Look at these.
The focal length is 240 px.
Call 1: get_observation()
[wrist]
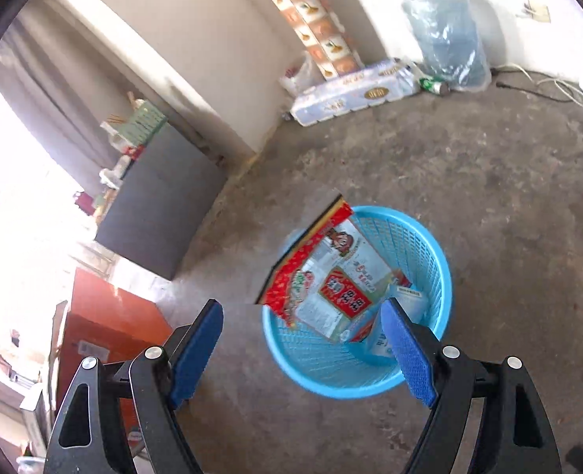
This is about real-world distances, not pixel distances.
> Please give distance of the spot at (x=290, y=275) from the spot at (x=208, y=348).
26.2 cm.
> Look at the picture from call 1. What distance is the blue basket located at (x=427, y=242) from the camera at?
25.8 cm.
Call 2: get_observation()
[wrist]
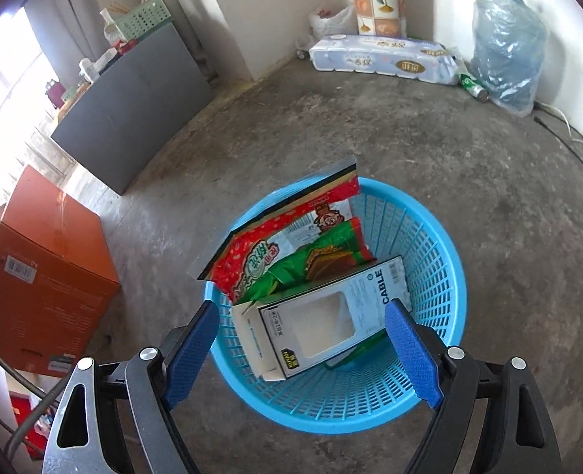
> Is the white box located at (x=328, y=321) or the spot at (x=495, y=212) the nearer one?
The white box located at (x=328, y=321).
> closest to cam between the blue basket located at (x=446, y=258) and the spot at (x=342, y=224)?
The blue basket located at (x=446, y=258).
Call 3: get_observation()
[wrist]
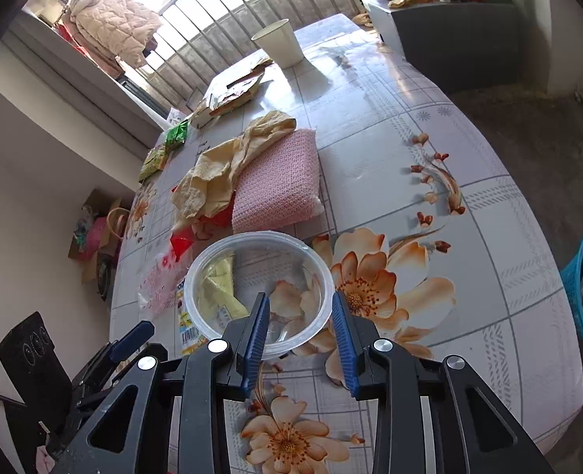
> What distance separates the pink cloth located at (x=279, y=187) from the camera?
20.1 cm.
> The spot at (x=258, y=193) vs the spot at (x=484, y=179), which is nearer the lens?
The spot at (x=484, y=179).
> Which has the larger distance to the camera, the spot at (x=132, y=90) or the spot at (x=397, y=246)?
The spot at (x=132, y=90).
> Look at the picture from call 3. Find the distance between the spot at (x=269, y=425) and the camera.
15.5 cm.
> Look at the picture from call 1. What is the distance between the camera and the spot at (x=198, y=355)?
8.2 cm.
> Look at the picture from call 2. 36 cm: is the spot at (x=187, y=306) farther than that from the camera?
Yep.
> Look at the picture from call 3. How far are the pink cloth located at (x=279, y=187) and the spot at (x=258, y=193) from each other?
2.2 cm.
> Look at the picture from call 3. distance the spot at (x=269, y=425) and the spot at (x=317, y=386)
5.9 cm.
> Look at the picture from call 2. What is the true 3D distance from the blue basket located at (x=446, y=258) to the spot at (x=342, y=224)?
11.2 cm.
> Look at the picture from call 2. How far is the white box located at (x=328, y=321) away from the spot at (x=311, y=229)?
9.7 cm.
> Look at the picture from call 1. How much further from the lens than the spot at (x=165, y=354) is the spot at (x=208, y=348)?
2.1 cm.
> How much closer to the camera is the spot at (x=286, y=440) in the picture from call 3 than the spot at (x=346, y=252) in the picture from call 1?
21.4 cm.
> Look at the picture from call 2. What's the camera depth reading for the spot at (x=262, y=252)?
24.4 cm.
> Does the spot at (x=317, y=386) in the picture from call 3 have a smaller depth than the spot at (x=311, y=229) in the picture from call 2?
Yep.
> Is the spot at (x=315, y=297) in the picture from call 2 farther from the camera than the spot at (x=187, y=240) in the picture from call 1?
Nope.
